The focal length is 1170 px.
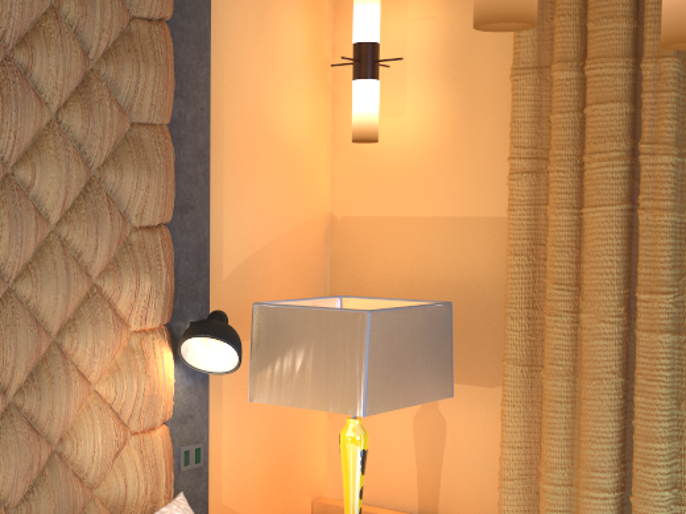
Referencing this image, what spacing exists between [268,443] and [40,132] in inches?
56.3

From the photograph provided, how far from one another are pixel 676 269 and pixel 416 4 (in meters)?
1.26

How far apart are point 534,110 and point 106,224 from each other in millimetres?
1309

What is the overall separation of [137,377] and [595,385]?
1290 mm

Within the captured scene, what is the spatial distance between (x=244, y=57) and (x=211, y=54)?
161 mm

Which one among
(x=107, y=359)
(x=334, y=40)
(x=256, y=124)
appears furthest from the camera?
(x=334, y=40)

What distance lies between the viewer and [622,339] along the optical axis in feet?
11.1

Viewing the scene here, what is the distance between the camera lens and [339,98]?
4.13 metres

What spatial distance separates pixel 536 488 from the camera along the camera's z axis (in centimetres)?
357

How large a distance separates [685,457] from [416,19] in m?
1.64

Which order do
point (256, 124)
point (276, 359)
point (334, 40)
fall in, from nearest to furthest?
point (276, 359), point (256, 124), point (334, 40)

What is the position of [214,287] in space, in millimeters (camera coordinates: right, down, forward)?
(-404, 97, 3656)

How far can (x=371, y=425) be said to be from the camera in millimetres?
4078

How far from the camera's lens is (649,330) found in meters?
3.30

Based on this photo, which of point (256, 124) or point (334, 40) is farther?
point (334, 40)

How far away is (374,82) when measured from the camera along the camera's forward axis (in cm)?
379

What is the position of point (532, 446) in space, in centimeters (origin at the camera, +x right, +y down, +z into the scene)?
(56, 57, 357)

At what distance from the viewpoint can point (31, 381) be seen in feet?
9.70

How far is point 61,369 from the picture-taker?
3016 mm

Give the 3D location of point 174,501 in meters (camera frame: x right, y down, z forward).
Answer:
(-0.49, 0.71, 3.34)

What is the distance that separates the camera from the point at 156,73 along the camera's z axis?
326 cm

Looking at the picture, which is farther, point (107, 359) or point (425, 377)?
point (425, 377)

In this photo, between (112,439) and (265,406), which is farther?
(265,406)
